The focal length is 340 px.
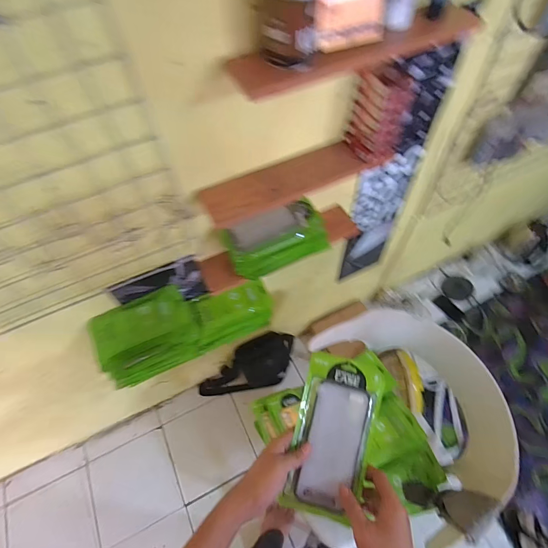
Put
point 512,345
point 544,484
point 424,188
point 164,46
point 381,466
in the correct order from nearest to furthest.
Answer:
point 164,46 → point 381,466 → point 424,188 → point 544,484 → point 512,345

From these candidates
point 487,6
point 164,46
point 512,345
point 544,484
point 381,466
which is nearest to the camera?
point 164,46

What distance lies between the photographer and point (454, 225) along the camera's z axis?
122.6cm

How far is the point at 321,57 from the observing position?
0.483m

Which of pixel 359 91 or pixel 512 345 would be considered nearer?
pixel 359 91

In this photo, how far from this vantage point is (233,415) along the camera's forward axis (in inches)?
54.27

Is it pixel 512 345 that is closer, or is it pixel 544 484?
pixel 544 484

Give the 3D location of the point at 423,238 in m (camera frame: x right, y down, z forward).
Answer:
(0.587, -0.139, 1.316)

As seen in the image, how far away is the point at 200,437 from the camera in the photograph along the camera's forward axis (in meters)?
1.347

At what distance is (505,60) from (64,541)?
1898mm

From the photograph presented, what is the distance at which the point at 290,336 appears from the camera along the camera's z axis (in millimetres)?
1374

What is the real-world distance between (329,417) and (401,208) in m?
0.786

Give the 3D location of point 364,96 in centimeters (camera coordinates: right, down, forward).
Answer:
(16.2, -31.9, 60.4)

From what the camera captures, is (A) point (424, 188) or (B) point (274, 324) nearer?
(A) point (424, 188)

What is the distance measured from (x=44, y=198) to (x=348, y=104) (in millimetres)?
547

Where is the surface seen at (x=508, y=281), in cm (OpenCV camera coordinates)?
(117.0, 3.6, 167.5)

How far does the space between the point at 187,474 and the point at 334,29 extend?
1.428 metres

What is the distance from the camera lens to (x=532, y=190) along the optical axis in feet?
4.629

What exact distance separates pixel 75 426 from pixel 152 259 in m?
0.880

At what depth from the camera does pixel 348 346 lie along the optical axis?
95.0 cm

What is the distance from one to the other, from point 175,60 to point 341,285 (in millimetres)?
1005

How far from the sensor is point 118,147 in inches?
19.75

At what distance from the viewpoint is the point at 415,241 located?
130.6 centimetres
